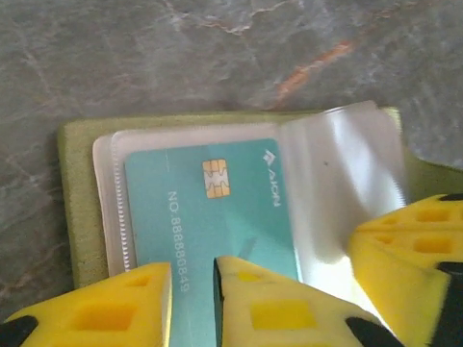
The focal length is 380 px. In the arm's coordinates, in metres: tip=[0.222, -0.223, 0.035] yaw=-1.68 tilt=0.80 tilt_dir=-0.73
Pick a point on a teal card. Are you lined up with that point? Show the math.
Teal card: pixel (202, 195)
Going straight down, the gripper lands at: (171, 271)
Error right in the image ≈ 0.010 m
Error up in the image ≈ 0.021 m
Image right, in the arm's axes = (cos(yaw), sin(yaw)) = (cos(-1.68), sin(-1.68)) = (-0.109, -0.994)
Image up, in the arm's axes = (-sin(yaw), cos(yaw)) = (0.994, -0.109)
Move = error right × image right + error up × image up = 0.010 × (-0.109, -0.994) + 0.021 × (0.994, -0.109) = (0.020, -0.012) m
Target = tip + move = (0.222, -0.223) + (0.020, -0.012) = (0.242, -0.235) m
Distance to move = √(0.020² + (-0.012)²) = 0.023 m
Lined up (within 0.02 m)? 0.023 ≥ 0.02, so no
